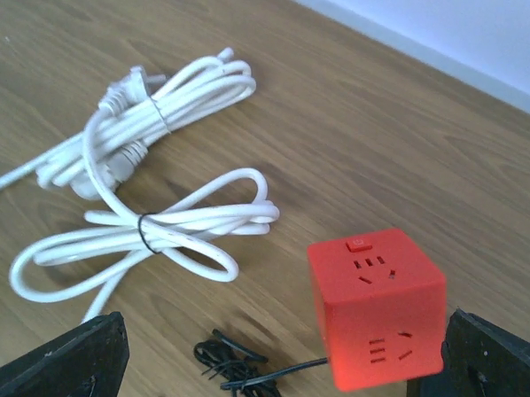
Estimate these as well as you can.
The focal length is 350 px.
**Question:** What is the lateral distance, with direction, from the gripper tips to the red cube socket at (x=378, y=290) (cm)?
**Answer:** right by 4.3 centimeters

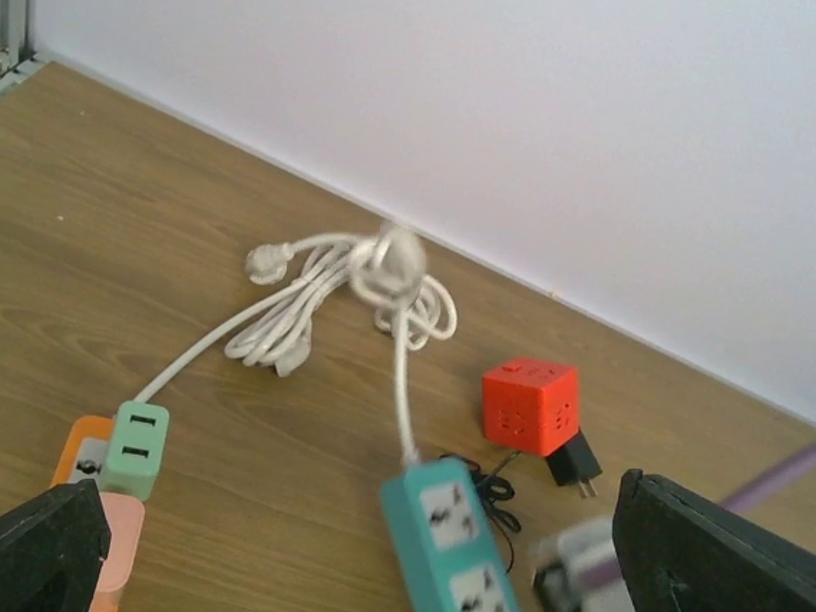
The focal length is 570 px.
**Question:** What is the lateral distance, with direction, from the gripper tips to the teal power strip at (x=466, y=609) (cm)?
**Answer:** right by 6.1 centimeters

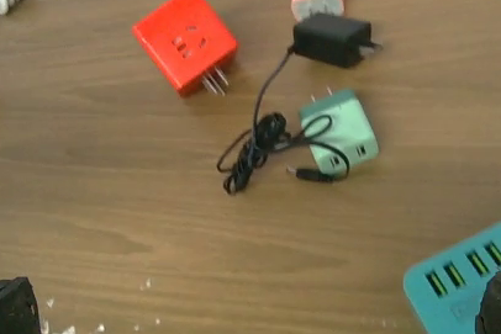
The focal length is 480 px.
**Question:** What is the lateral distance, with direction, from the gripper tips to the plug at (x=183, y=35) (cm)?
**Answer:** left by 5.6 centimeters

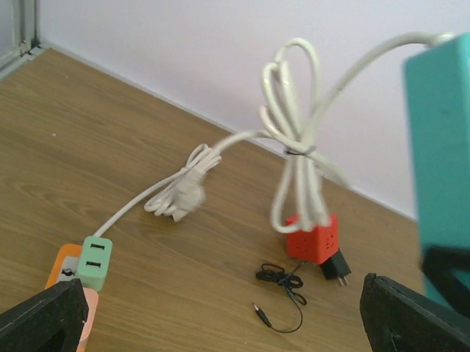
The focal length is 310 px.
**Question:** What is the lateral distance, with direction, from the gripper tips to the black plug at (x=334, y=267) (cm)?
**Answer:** right by 17.8 centimeters

